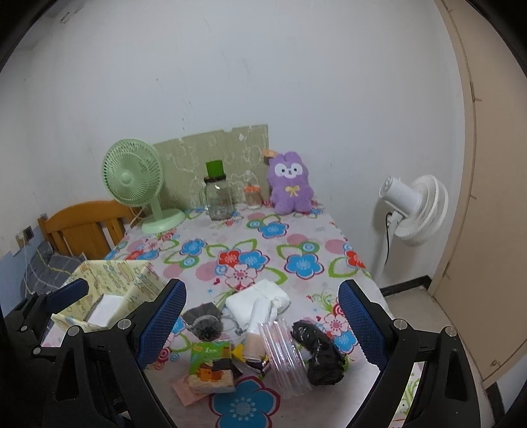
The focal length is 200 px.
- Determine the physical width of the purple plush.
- approx. 0.119 m
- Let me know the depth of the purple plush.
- approx. 0.608 m
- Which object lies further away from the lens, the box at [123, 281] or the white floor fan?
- the white floor fan
